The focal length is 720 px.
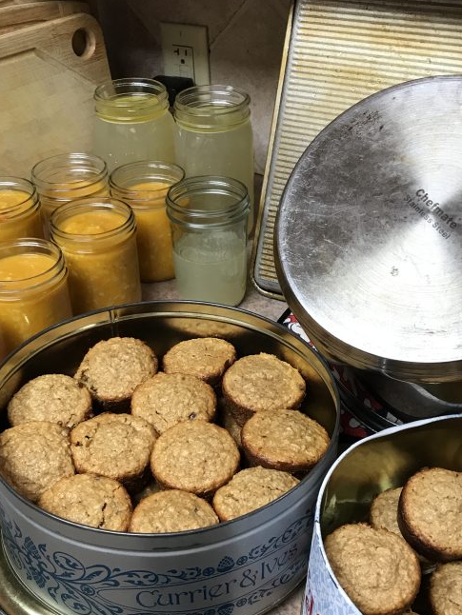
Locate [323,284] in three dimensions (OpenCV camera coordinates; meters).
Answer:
(0.08, -0.02, 0.64)

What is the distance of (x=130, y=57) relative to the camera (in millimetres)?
1314

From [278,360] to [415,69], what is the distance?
0.35 meters

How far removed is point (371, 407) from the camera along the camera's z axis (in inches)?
28.8

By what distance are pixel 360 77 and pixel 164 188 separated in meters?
0.32

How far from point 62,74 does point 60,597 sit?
0.77 meters

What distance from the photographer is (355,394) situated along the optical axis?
742 mm

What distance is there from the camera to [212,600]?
1.91 ft

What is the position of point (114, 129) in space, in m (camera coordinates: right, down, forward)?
(-0.17, -0.27, 1.10)

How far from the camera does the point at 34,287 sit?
2.74 ft

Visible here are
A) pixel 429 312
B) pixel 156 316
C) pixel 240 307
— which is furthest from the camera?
pixel 240 307

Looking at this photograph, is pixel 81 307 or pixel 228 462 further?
pixel 81 307

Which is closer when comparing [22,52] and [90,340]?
[90,340]

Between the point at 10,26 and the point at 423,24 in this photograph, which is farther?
the point at 10,26

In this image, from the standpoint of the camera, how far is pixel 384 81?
0.82 m

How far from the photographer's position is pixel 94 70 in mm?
1131

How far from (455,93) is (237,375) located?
0.35 m

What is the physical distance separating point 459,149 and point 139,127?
59 centimetres

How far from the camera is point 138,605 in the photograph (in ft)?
1.90

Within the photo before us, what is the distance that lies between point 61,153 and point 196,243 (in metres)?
0.31

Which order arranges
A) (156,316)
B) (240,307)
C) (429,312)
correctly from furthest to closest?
(240,307), (156,316), (429,312)

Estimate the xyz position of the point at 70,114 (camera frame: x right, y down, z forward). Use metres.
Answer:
(-0.25, -0.30, 1.13)

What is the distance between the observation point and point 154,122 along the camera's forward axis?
43.1 inches
